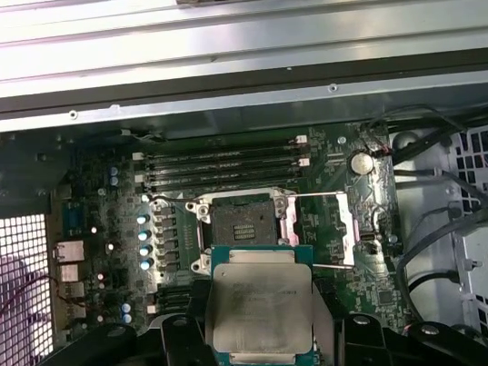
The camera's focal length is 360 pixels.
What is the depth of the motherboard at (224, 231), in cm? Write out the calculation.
Real size ≈ 30.4 cm
Endpoints: (60, 237), (398, 226)
Size in the image = √((398 − 60)² + (237 − 226)²) = 338 px
Distance from the camera = focal length × real size ÷ size in the image = 360 × 30.4 ÷ 338 = 32.4 cm
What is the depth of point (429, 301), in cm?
33.5
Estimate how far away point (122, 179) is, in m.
0.337
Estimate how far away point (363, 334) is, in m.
0.105
